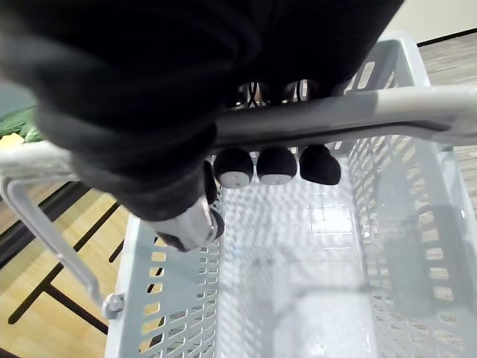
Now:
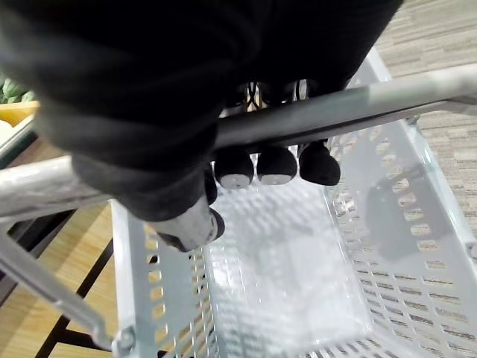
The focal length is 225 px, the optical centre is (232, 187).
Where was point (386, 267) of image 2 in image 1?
hidden
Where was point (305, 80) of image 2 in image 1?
on the gripper
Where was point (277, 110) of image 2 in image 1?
on the gripper
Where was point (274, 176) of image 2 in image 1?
on the gripper
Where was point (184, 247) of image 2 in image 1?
on the gripper
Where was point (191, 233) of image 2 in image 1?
on the gripper
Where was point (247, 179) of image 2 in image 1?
on the gripper
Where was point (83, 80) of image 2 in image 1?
on the gripper
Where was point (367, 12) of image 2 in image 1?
on the gripper
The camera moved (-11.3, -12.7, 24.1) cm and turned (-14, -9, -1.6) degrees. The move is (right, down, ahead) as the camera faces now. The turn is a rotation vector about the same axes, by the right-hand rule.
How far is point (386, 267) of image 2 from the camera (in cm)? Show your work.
Same point in image 1: hidden, so can't triangulate
Estimated depth ≈ 24.4 cm
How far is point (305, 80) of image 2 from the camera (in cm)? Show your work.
Same point in image 1: it moves with the camera, so can't triangulate
Estimated depth ≈ 9.4 cm
